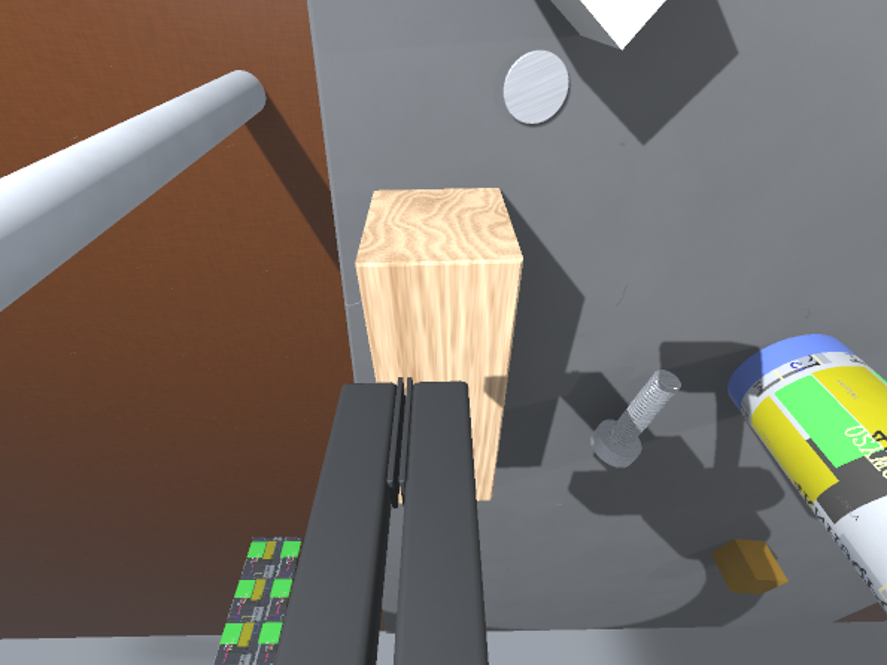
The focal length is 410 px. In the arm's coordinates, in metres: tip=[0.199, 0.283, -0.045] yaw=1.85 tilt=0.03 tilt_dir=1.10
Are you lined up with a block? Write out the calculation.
Block: pixel (444, 300)
Where the gripper would land: (412, 281)
Offset right in the picture ≈ 0.010 m
Offset up in the picture ≈ -0.008 m
Picture right, in the arm's axes = (cos(yaw), sin(yaw)) = (cos(1.85), sin(1.85)) = (-0.276, 0.961)
Picture up, in the arm's axes = (-sin(yaw), cos(yaw)) = (-0.961, -0.276)
Move = offset right × picture right + offset up × picture up = 0.010 × (-0.276, 0.961) + (-0.008) × (-0.961, -0.276) = (0.005, 0.012) m
Target = tip + move = (0.199, 0.283) + (0.005, 0.012) = (0.204, 0.295) m
Length of the move = √(0.005² + 0.012²) = 0.013 m
Lined up (within 0.02 m)? 0.013 < 0.02, so yes
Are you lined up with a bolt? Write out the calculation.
Bolt: pixel (634, 421)
Where the gripper would land: (412, 281)
Offset right in the picture ≈ 0.129 m
Offset up in the picture ≈ -0.140 m
Picture right, in the arm's axes = (cos(yaw), sin(yaw)) = (cos(1.85), sin(1.85)) = (-0.276, 0.961)
Picture up, in the arm's axes = (-sin(yaw), cos(yaw)) = (-0.961, -0.276)
Move = offset right × picture right + offset up × picture up = 0.129 × (-0.276, 0.961) + (-0.140) × (-0.961, -0.276) = (0.099, 0.163) m
Target = tip + move = (0.199, 0.283) + (0.099, 0.163) = (0.298, 0.446) m
Length of the move = √(0.099² + 0.163²) = 0.191 m
Lined up (within 0.02 m)? 0.191 ≥ 0.02, so no
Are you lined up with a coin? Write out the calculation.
Coin: pixel (535, 87)
Where the gripper would land: (412, 281)
Offset right in the picture ≈ 0.047 m
Offset up in the picture ≈ 0.045 m
Picture right, in the arm's axes = (cos(yaw), sin(yaw)) = (cos(1.85), sin(1.85)) = (-0.276, 0.961)
Picture up, in the arm's axes = (-sin(yaw), cos(yaw)) = (-0.961, -0.276)
Move = offset right × picture right + offset up × picture up = 0.047 × (-0.276, 0.961) + 0.045 × (-0.961, -0.276) = (-0.056, 0.033) m
Target = tip + move = (0.199, 0.283) + (-0.056, 0.033) = (0.143, 0.316) m
Length of the move = √((-0.056)² + 0.033²) = 0.065 m
Lined up (within 0.02 m)? 0.065 ≥ 0.02, so no
